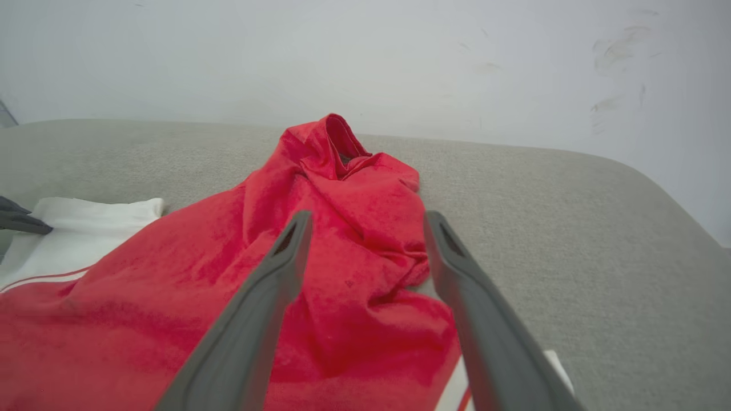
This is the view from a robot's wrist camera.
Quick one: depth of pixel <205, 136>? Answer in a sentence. Relative to the camera, pixel <205, 136> sits at a depth of 0.401m.
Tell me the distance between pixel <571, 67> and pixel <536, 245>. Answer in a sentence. Pixel <571, 67> and pixel <536, 245> are 0.393m apart.
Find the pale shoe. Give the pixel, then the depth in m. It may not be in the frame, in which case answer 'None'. None
